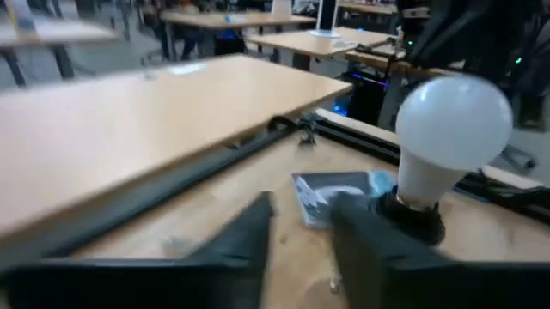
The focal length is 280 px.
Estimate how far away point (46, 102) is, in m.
0.834
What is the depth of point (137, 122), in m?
0.775
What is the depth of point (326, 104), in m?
1.151
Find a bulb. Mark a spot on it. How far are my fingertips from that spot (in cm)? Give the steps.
Where the fingertips would meet: pixel (302, 205), depth ≈ 11.0 cm
Bulb: pixel (453, 124), depth ≈ 14.3 cm
Ahead = object depth − fingertip depth = 14.3 − 11.0 = 3.3 cm
Right of the fingertips ≈ 8.1 cm
Down from the fingertips ≈ -3.6 cm
Distance = √(ahead² + right² + down²) = √(3.3² + 8.1² + (-3.6)²) = 9.5 cm
